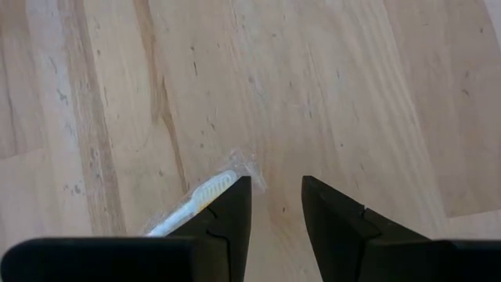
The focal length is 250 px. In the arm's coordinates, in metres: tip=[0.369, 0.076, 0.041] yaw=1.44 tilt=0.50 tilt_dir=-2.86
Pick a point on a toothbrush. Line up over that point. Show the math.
Toothbrush: at (216, 185)
Where the gripper would land: (285, 180)
Error right in the picture ~ -0.040 m
Error up in the picture ~ -0.003 m
Picture right, in the arm's axes = (cos(yaw), sin(yaw)) = (cos(1.44), sin(1.44)) = (0.130, 0.991)
Picture up, in the arm's axes = (-sin(yaw), cos(yaw)) = (-0.991, 0.130)
Move = error right * picture right + error up * picture up = -0.040 * (0.130, 0.991) + (-0.003) * (-0.991, 0.130) = (-0.002, -0.040) m
Target = tip + move = (0.369, 0.076) + (-0.002, -0.040) = (0.367, 0.036) m
Distance to move = sqrt((-0.002)**2 + (-0.040)**2) = 0.040 m
Lined up to begin with (within 0.02 m)? 0.040 >= 0.02, so no
